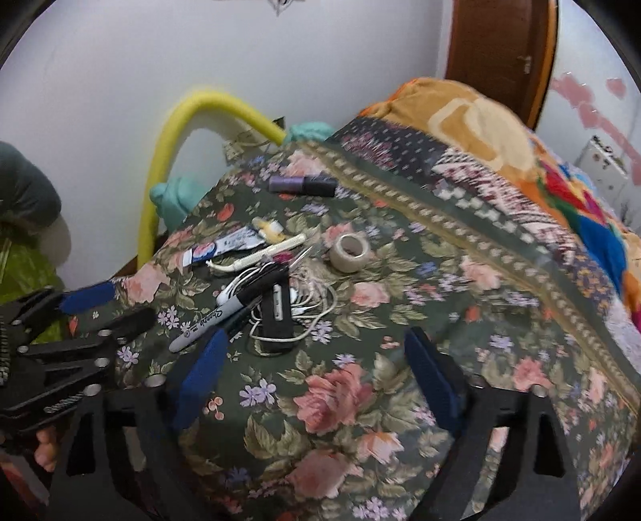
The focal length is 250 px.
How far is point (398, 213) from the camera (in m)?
0.298
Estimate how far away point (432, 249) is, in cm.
26.4
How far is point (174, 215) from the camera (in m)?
0.604
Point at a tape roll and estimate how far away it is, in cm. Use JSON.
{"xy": [350, 250], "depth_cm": 24.5}
